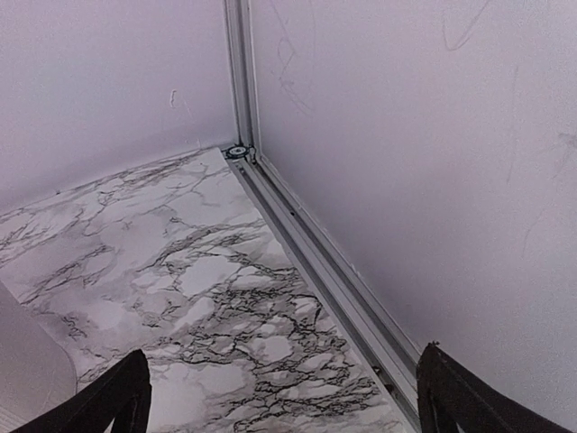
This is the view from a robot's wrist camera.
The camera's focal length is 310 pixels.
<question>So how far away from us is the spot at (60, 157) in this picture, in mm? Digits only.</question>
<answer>411</answer>
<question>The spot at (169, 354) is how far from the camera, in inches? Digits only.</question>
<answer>8</answer>
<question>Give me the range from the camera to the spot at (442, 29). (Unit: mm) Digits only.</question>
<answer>136</answer>
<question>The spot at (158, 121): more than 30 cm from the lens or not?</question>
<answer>yes</answer>
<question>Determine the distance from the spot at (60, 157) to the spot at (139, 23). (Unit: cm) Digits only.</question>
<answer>24</answer>
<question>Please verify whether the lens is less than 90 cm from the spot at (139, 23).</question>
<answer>yes</answer>
